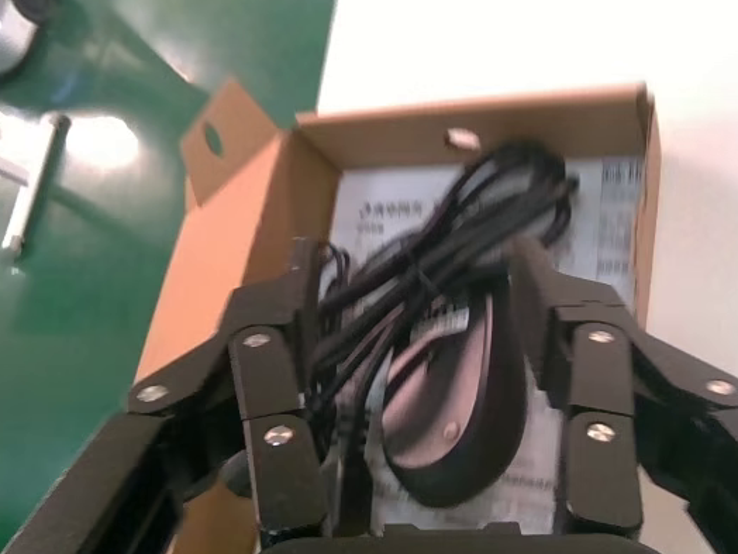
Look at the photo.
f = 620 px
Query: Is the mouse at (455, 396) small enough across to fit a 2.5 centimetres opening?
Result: no
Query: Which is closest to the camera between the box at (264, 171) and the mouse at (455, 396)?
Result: the mouse
